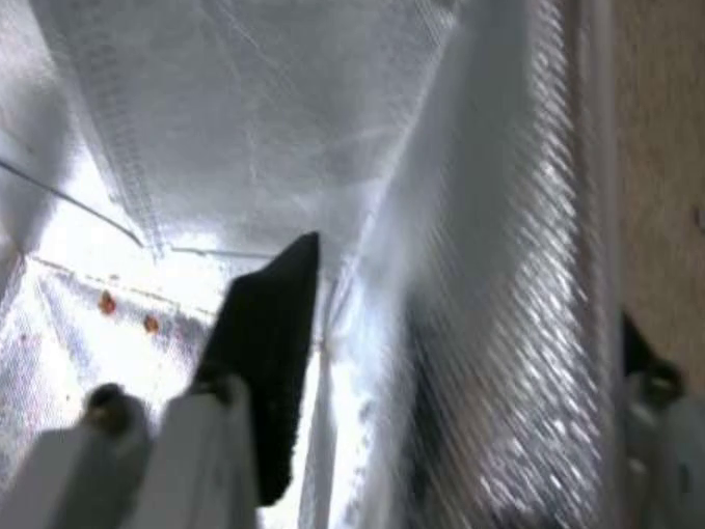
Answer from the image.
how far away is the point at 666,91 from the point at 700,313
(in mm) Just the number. 171
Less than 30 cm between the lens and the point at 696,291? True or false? false
